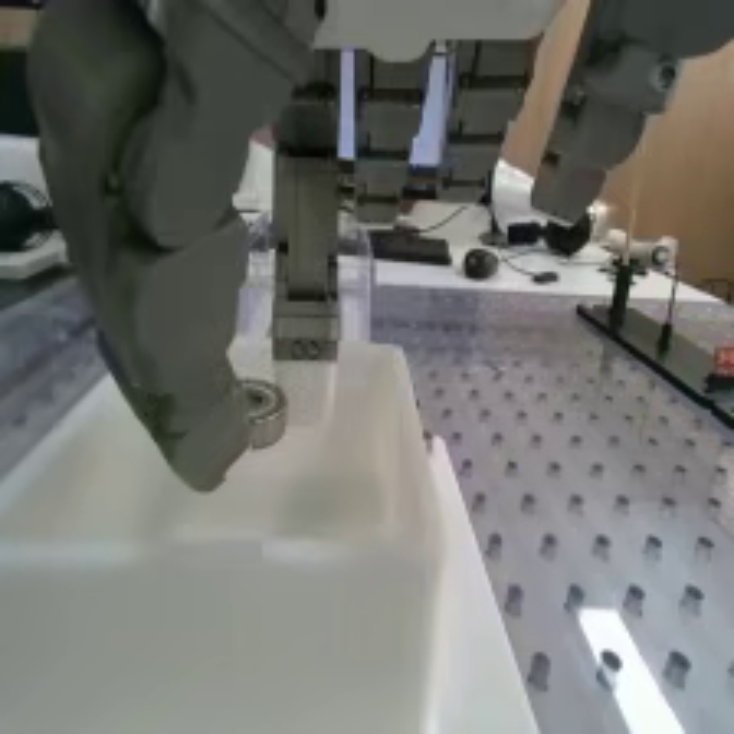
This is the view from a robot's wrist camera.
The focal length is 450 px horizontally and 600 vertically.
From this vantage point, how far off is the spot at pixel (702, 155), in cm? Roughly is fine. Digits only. 266
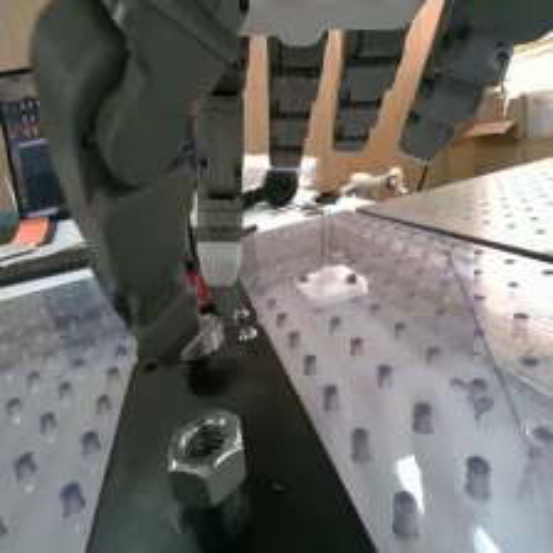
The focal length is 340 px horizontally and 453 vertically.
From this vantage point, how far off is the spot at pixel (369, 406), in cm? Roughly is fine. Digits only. 13
